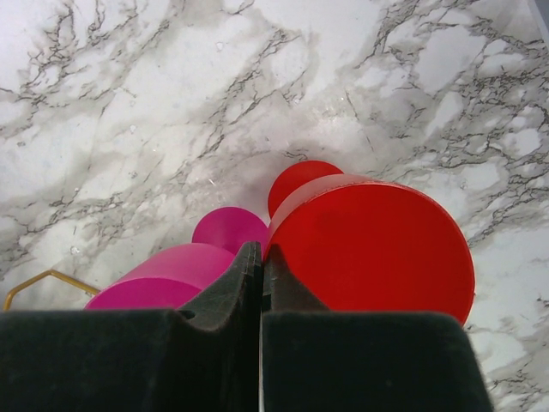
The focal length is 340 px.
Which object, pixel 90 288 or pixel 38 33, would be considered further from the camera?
pixel 90 288

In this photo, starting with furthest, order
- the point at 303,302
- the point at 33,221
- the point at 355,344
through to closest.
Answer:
the point at 33,221 > the point at 303,302 > the point at 355,344

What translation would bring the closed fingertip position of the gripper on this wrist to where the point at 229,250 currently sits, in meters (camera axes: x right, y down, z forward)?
(-0.037, 0.018, 0.155)

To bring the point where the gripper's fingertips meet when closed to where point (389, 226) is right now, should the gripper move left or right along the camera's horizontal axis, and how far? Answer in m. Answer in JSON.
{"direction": "right", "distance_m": 0.056}

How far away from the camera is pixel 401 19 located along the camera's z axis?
0.869 feet

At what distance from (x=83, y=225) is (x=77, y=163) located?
58mm

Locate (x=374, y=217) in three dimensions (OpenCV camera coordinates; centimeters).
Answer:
(4.4, 0.4, 15.1)

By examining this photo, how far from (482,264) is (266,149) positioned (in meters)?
0.220

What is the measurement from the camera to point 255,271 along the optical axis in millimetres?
109

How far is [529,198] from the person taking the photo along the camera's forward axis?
0.288 metres

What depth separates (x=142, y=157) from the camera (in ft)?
0.979

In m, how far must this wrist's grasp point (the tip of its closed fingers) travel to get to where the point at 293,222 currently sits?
0.019

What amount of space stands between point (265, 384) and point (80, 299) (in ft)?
1.198

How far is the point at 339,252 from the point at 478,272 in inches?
8.45

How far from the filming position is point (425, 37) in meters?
0.267

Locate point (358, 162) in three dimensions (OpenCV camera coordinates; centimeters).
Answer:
(7.0, -3.9, 28.9)

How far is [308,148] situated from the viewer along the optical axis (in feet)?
0.948

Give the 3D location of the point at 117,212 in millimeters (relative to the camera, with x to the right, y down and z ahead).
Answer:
(-148, 4, 310)

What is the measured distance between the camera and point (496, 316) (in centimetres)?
31.1

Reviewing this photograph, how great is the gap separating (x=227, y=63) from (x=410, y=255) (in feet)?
0.707

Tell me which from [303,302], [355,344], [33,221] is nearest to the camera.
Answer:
[355,344]

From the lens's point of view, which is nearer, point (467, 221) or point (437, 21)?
point (437, 21)

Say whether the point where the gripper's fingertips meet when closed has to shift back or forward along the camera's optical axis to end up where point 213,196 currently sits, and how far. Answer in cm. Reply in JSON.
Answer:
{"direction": "forward", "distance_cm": 15.3}

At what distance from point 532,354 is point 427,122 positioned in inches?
9.64

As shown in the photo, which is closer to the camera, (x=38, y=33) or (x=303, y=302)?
(x=303, y=302)

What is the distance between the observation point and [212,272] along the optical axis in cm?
15.8

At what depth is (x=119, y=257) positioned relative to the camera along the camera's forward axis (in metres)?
0.319
